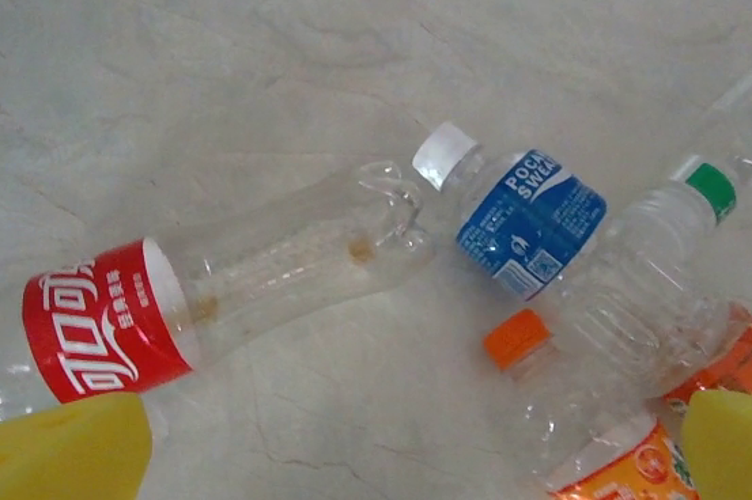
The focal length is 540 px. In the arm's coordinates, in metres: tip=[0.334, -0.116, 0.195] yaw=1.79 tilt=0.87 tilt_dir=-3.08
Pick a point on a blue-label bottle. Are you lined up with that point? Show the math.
Blue-label bottle: at (528, 224)
Going straight down, the gripper lands at: (349, 435)
Gap right in the picture ≈ 0.071 m
Gap up in the picture ≈ 0.085 m
Picture right, in the arm's axes = (cos(yaw), sin(yaw)) = (cos(1.79), sin(1.79)) = (-0.217, 0.976)
Picture up, in the arm's axes = (-sin(yaw), cos(yaw)) = (-0.976, -0.217)
Move = gap right × picture right + gap up × picture up = 0.071 × (-0.217, 0.976) + 0.085 × (-0.976, -0.217) = (-0.098, 0.051) m
New position = tip + move = (0.334, -0.116) + (-0.098, 0.051) = (0.236, -0.065) m
Length of the move = √((-0.098)² + 0.051²) = 0.110 m
Lined up (within 0.02 m)? 0.110 ≥ 0.02, so no
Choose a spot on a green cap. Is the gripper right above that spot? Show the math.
Green cap: at (714, 190)
Going straight down, the gripper lands at: (349, 435)
Gap right in the picture ≈ 0.179 m
Gap up in the picture ≈ 0.114 m
Picture right, in the arm's axes = (cos(yaw), sin(yaw)) = (cos(1.79), sin(1.79)) = (-0.217, 0.976)
Picture up, in the arm's axes = (-sin(yaw), cos(yaw)) = (-0.976, -0.217)
Move = gap right × picture right + gap up × picture up = 0.179 × (-0.217, 0.976) + 0.114 × (-0.976, -0.217) = (-0.150, 0.150) m
New position = tip + move = (0.334, -0.116) + (-0.150, 0.150) = (0.184, 0.034) m
Length of the move = √((-0.150)² + 0.150²) = 0.212 m
Lined up (within 0.02 m)? 0.212 ≥ 0.02, so no
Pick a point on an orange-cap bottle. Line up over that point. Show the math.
Orange-cap bottle: at (623, 483)
Going straight down, the gripper lands at: (349, 435)
Gap right in the picture ≈ 0.105 m
Gap up in the picture ≈ -0.019 m
Picture right, in the arm's axes = (cos(yaw), sin(yaw)) = (cos(1.79), sin(1.79)) = (-0.217, 0.976)
Picture up, in the arm's axes = (-sin(yaw), cos(yaw)) = (-0.976, -0.217)
Move = gap right × picture right + gap up × picture up = 0.105 × (-0.217, 0.976) + (-0.019) × (-0.976, -0.217) = (-0.004, 0.107) m
New position = tip + move = (0.334, -0.116) + (-0.004, 0.107) = (0.330, -0.009) m
Length of the move = √((-0.004)² + 0.107²) = 0.107 m
Lined up to begin with (within 0.02 m)? 0.107 ≥ 0.02, so no
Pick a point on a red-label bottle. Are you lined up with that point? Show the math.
Red-label bottle: at (244, 286)
Going straight down, the gripper lands at: (349, 435)
Gap right in the picture ≈ -0.055 m
Gap up in the picture ≈ 0.071 m
Picture right, in the arm's axes = (cos(yaw), sin(yaw)) = (cos(1.79), sin(1.79)) = (-0.217, 0.976)
Picture up, in the arm's axes = (-sin(yaw), cos(yaw)) = (-0.976, -0.217)
Move = gap right × picture right + gap up × picture up = -0.055 × (-0.217, 0.976) + 0.071 × (-0.976, -0.217) = (-0.057, -0.069) m
New position = tip + move = (0.334, -0.116) + (-0.057, -0.069) = (0.277, -0.185) m
Length of the move = √((-0.057)² + (-0.069)²) = 0.089 m
Lined up (within 0.02 m)? 0.089 ≥ 0.02, so no
